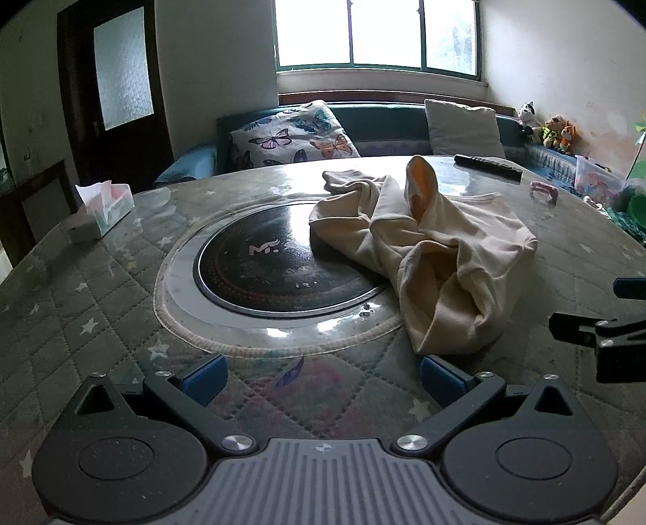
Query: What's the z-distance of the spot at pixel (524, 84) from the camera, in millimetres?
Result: Around 1735 millimetres.
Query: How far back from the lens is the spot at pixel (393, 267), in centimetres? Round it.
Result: Around 25 centimetres.
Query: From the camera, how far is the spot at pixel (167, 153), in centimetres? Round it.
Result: Around 177 centimetres.
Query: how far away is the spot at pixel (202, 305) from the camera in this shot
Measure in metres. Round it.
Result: Around 0.26 metres.
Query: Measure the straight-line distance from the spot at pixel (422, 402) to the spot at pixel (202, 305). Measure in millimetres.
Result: Around 202 millimetres.
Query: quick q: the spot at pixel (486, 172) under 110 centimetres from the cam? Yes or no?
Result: Yes.
